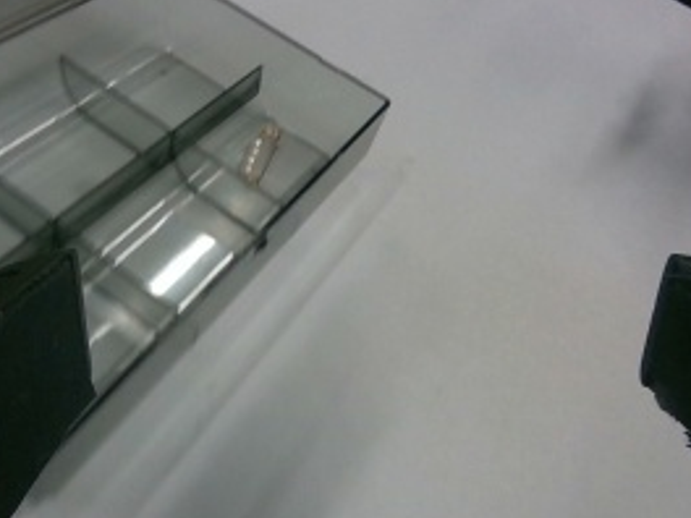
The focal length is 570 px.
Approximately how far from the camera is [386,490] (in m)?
0.193

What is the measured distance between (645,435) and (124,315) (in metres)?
0.207

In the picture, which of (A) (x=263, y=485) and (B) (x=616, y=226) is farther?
(B) (x=616, y=226)

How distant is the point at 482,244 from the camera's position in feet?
0.872

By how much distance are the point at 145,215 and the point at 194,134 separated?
45 millimetres

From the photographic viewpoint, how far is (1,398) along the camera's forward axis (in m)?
0.064

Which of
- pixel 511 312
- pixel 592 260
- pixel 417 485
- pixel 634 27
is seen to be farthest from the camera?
pixel 634 27

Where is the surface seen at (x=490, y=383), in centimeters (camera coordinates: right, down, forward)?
(5.7, 4.9, 22.7)

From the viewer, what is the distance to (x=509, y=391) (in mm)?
227

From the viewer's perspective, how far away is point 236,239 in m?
0.227

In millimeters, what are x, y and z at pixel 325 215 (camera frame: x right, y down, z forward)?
(-9, -19, 251)

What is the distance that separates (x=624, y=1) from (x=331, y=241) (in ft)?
1.153

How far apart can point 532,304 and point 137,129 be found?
184mm

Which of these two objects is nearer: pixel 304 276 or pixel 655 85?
pixel 304 276

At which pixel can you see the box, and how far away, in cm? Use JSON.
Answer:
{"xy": [82, 160], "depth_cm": 22.5}

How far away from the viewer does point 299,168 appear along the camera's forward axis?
0.844 feet

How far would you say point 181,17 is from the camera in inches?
10.09

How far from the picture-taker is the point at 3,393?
2.54 inches
